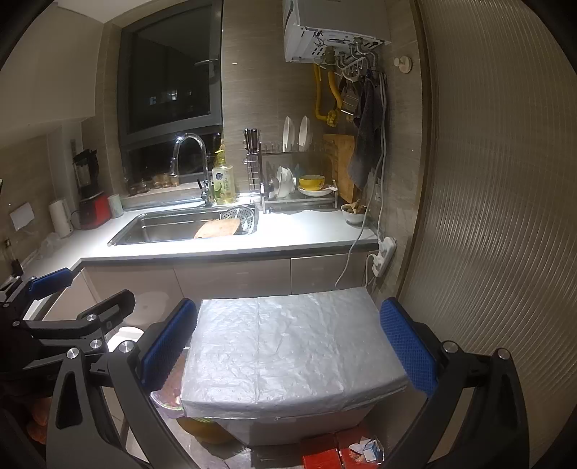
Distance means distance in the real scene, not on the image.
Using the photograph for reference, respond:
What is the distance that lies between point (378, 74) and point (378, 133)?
228 millimetres

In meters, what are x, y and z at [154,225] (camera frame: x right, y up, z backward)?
(-0.792, 0.069, -1.150)

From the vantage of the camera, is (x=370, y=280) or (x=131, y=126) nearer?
(x=370, y=280)

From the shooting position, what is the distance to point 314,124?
110.8cm

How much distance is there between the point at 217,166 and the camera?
3.617 feet

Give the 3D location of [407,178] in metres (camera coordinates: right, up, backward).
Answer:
(0.360, 0.179, -0.586)

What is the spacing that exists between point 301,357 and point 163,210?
1.103m

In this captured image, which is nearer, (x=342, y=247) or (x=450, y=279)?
(x=450, y=279)

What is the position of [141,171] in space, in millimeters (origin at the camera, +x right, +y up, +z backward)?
(-1041, 468, -1287)

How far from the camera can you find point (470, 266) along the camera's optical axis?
1.082ft

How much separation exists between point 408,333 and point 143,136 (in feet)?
5.377

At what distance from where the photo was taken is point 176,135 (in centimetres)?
116.8

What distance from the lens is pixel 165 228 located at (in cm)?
116.4

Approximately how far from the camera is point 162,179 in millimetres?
1265

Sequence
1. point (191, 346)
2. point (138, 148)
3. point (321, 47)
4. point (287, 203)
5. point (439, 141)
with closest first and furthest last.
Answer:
point (439, 141), point (191, 346), point (321, 47), point (287, 203), point (138, 148)

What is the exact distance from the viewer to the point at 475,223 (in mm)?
314

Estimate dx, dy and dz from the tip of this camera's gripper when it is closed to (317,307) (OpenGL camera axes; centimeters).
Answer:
(9.5, -19.3, -56.5)

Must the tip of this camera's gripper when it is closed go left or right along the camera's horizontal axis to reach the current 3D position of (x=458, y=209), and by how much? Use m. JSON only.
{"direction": "right", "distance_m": 0.351}

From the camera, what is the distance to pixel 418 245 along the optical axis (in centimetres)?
50.6

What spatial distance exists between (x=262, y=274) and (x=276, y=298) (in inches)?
4.44

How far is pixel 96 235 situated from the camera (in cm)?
89.7

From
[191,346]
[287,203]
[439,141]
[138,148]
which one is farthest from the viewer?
[138,148]

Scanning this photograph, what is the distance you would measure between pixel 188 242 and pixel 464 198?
2.863ft

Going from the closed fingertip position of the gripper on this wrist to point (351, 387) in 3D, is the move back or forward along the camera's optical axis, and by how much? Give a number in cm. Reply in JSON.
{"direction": "forward", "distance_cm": 30.2}

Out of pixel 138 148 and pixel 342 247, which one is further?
pixel 138 148

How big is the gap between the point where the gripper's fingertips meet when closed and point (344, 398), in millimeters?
473

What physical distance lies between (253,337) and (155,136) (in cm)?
133.8
